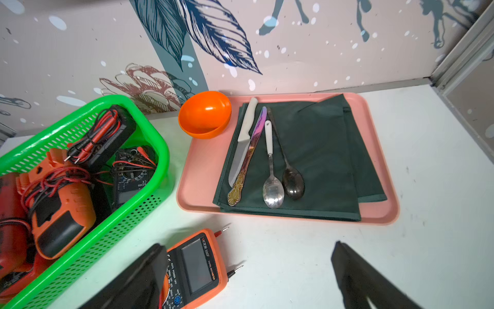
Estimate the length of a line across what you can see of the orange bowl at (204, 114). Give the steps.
Actual size ≈ 11.2 cm
Edges: (178, 115), (230, 115)
Apparent size = 230 - 178 = 52 px
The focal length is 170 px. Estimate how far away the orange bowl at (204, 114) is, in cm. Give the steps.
Distance = focal length * actual size / apparent size = 170 * 11.2 / 52 = 36.6 cm
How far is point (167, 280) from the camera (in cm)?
23.8
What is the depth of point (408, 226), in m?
0.270
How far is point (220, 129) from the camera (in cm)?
35.0
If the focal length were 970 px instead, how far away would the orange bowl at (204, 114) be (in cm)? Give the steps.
Distance = focal length * actual size / apparent size = 970 * 11.2 / 52 = 208.9 cm
